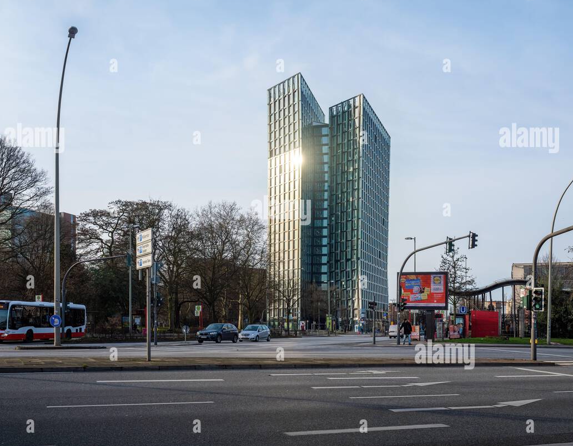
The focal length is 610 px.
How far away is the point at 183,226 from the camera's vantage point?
184 ft

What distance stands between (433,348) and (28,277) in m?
31.4

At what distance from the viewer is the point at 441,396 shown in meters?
12.3

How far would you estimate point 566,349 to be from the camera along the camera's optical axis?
121ft

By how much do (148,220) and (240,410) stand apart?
48651 millimetres

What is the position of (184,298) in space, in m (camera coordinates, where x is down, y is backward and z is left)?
(7.97, -64.12, 10.77)

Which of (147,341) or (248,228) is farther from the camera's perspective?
(248,228)

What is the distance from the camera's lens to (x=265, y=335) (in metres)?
51.3

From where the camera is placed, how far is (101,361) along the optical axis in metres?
17.7

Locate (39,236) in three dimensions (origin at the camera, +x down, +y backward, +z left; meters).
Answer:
(1.12, -49.96, 20.26)

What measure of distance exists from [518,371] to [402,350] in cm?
1433

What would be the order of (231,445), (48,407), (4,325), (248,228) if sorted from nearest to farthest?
(231,445)
(48,407)
(4,325)
(248,228)

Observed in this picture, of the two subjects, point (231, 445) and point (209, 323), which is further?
point (209, 323)

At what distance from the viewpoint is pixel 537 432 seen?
8.43 metres

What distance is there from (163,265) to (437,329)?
2564cm

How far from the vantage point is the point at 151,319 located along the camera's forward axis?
4486cm

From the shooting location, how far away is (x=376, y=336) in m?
77.7

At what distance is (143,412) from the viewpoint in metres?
9.13

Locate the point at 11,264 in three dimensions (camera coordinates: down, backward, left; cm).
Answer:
(323, -4756, 2148)

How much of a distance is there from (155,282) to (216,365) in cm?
2104

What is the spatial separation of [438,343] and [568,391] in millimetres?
29342

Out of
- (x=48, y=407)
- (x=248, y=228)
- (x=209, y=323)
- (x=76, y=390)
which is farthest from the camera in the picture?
(x=209, y=323)

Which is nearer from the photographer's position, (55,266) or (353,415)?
(353,415)
